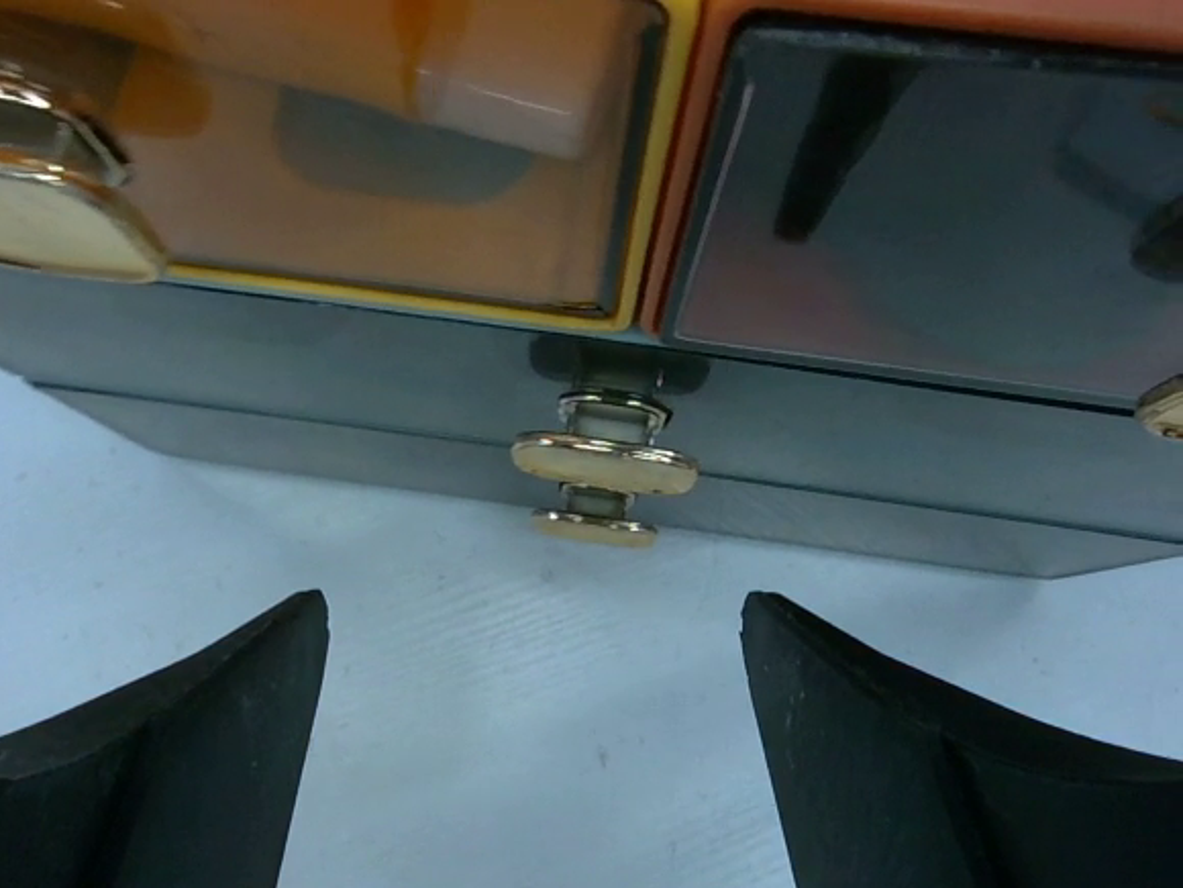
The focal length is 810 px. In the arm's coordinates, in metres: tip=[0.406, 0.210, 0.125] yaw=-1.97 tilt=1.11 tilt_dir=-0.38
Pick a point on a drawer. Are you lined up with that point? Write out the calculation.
Drawer: pixel (451, 158)
Spot straight below the gripper: (553, 665)
Gap right in the picture ≈ -0.004 m
Gap up in the picture ≈ 0.049 m
Picture right, in the arm's axes = (cos(yaw), sin(yaw)) = (cos(-1.97), sin(-1.97)) = (-0.389, -0.921)
Picture up, in the arm's axes = (-sin(yaw), cos(yaw)) = (0.921, -0.389)
Move = gap right · picture right + gap up · picture up = -0.004 · (-0.389, -0.921) + 0.049 · (0.921, -0.389) = (0.047, -0.015) m
Target = tip + move = (0.406, 0.210) + (0.047, -0.015) = (0.453, 0.195) m
Length of the move = √(0.047² + (-0.015)²) = 0.049 m
Lined up (within 0.02 m)? 0.049 ≥ 0.02, so no
